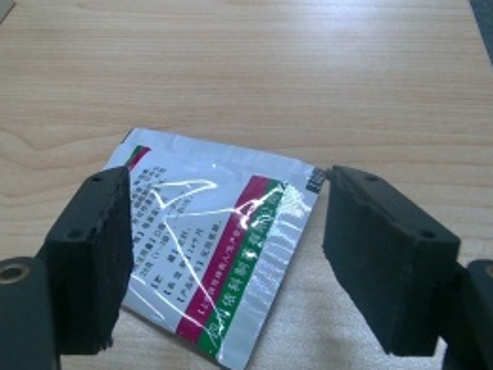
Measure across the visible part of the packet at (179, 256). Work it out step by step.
Actual size: about 6.7 cm
Endpoints: (153, 320), (226, 146)
Size in pixels = sqrt((226 - 153)^2 + (320 - 146)^2) = 189 px
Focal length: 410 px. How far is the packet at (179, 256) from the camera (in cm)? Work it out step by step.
Distance = focal length * actual size / size in pixels = 410 * 6.7 / 189 = 14.5 cm
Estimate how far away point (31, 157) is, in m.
0.180
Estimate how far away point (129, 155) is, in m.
0.166
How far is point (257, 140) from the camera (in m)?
0.168
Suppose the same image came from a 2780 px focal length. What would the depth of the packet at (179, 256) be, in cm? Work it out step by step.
Distance = focal length * actual size / size in pixels = 2780 * 6.7 / 189 = 98.6 cm
